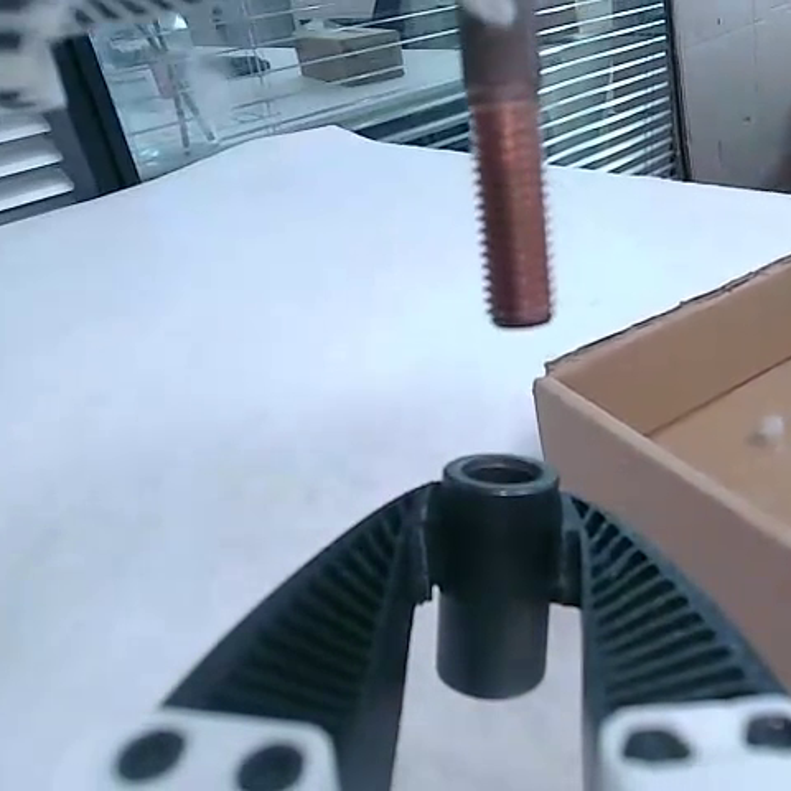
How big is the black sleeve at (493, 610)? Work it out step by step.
Actual span ≈ 3.9 cm
Edges: (493, 454), (493, 697)
Apparent span = 697 − 454 = 243 px
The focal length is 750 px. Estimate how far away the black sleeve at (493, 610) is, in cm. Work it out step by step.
Distance from the camera = focal length × actual span / apparent span = 750 × 3.9 / 243 = 12.0 cm
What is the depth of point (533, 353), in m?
0.316
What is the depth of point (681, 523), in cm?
17.1
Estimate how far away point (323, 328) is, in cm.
36.6
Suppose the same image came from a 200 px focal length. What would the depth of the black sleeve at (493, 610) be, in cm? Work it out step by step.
Distance from the camera = focal length × actual span / apparent span = 200 × 3.9 / 243 = 3.2 cm
